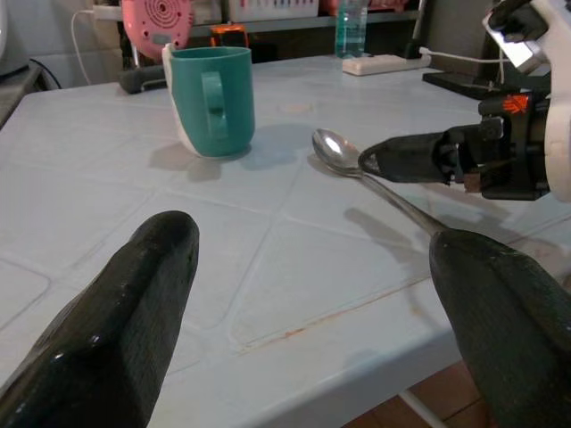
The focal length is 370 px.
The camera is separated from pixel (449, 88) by 59.1 centimeters.
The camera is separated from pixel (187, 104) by 31.9 centimeters.
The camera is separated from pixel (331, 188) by 30.1 centimeters.
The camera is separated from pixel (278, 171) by 33.3 centimeters.
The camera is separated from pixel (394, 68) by 72.2 centimeters.
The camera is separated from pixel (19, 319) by 19.0 centimeters.
